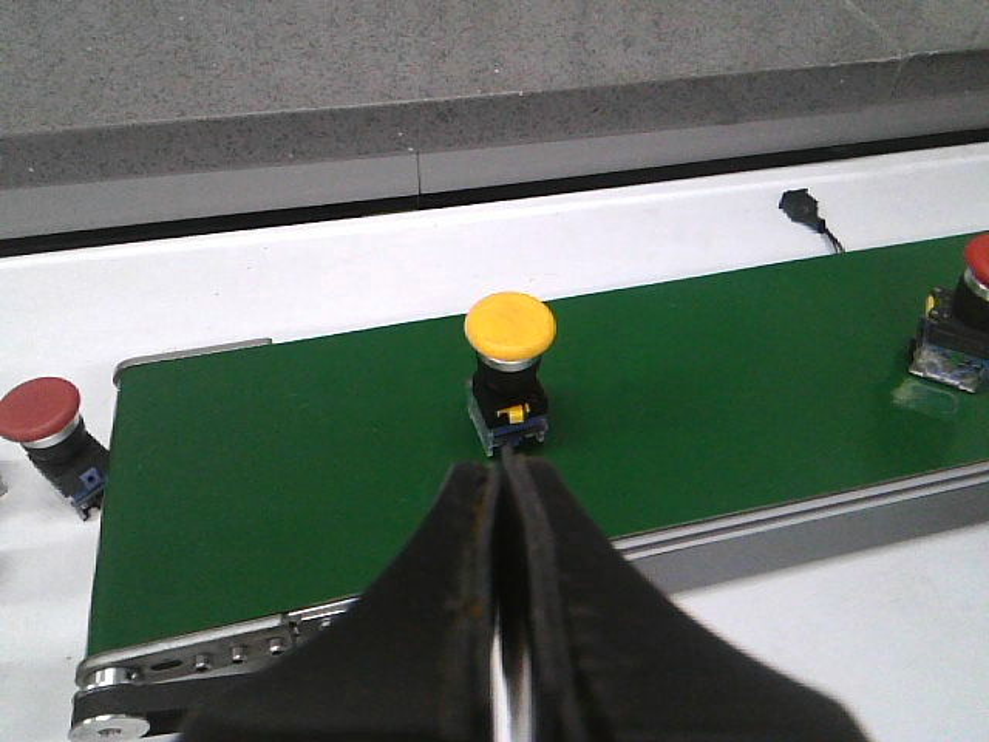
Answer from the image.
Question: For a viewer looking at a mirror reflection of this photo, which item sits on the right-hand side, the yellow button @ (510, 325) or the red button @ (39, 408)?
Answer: the red button

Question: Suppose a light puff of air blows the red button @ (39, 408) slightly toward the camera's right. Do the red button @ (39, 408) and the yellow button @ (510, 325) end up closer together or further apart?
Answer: closer together

